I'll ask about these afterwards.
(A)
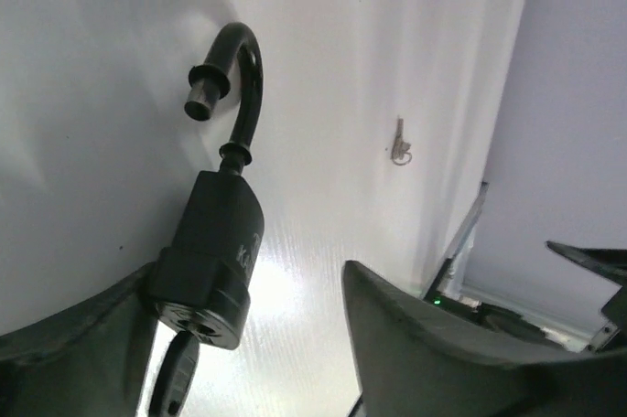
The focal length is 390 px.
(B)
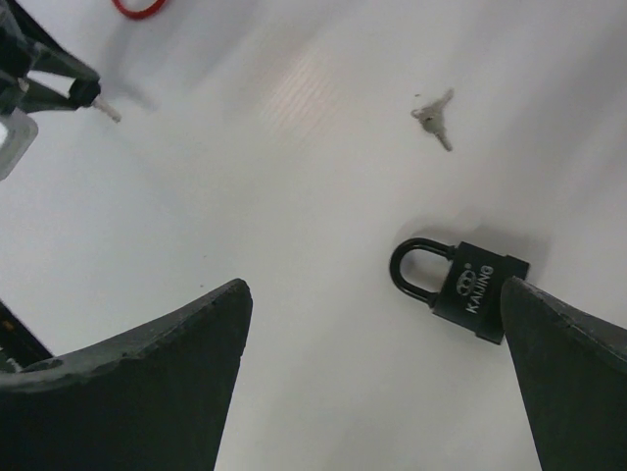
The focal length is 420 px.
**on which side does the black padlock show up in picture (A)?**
Left

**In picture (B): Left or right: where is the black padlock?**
Right

